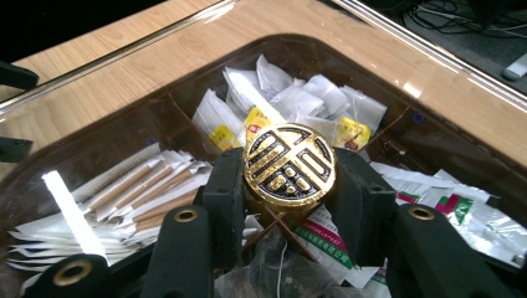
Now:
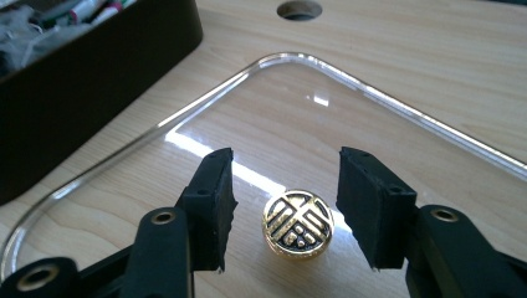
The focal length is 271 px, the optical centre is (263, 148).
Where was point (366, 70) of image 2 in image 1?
out of view
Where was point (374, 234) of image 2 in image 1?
on the gripper
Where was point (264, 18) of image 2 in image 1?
out of view
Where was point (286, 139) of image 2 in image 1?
out of view
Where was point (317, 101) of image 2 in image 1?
out of view
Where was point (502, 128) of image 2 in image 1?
out of view
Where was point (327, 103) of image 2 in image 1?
out of view
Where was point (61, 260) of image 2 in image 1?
on the gripper
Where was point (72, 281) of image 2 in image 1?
on the gripper
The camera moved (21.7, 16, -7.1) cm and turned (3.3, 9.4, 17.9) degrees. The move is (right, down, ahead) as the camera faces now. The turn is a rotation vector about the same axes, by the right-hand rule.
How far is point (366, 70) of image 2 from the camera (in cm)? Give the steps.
Same point in image 1: out of view, so can't triangulate
Estimated depth ≈ 22.9 cm
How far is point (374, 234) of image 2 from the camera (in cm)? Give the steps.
Same point in image 1: it moves with the camera, so can't triangulate
Estimated depth ≈ 7.5 cm
